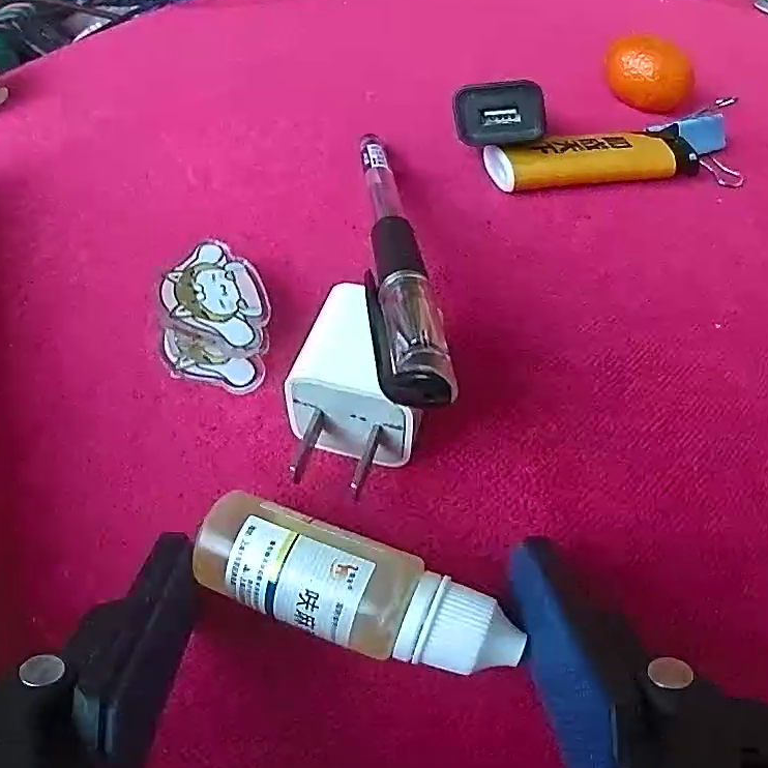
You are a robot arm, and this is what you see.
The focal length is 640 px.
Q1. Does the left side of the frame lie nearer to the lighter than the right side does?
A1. No

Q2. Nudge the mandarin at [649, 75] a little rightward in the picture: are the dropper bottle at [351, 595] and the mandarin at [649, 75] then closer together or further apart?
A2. Further apart

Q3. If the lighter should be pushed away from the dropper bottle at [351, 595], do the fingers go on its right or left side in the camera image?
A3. Left

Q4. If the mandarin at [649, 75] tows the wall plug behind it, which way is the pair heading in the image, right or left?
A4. Right

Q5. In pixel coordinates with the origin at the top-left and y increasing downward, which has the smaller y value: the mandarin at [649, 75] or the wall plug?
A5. The mandarin

